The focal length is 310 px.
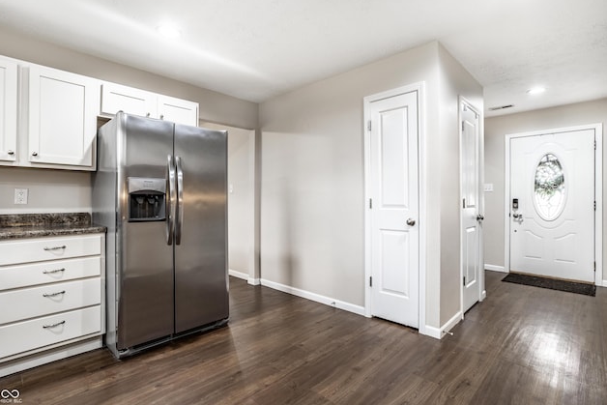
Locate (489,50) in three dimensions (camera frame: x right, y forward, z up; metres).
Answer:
(1.67, 2.80, 1.36)

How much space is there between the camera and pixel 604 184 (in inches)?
161

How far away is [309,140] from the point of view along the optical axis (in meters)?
3.65

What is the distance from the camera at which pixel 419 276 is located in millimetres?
2725

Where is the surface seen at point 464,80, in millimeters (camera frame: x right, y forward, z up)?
(1623, 3155, 1229)

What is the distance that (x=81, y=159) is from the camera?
2534mm

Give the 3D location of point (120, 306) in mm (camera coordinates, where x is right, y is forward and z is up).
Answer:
(-1330, 2260, -758)

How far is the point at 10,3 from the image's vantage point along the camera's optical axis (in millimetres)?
2079

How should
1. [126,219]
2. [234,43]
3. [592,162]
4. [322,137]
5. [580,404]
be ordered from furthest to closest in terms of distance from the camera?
1. [592,162]
2. [322,137]
3. [234,43]
4. [126,219]
5. [580,404]

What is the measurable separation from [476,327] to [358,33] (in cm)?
276

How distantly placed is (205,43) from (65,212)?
1888mm

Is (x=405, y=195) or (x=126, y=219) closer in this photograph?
(x=126, y=219)

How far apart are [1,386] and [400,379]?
99.0 inches

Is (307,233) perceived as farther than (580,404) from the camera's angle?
Yes

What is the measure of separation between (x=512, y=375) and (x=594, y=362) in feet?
2.26

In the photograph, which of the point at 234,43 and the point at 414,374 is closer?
the point at 414,374

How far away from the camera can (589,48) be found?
9.09 ft

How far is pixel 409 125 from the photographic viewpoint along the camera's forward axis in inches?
109

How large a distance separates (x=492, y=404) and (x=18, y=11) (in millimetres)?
3961

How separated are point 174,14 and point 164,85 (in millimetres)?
1259

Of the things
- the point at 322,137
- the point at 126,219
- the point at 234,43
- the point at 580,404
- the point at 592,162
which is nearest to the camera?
the point at 580,404

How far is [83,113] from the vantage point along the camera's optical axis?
2.52 metres

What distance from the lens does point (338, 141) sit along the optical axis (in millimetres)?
3364
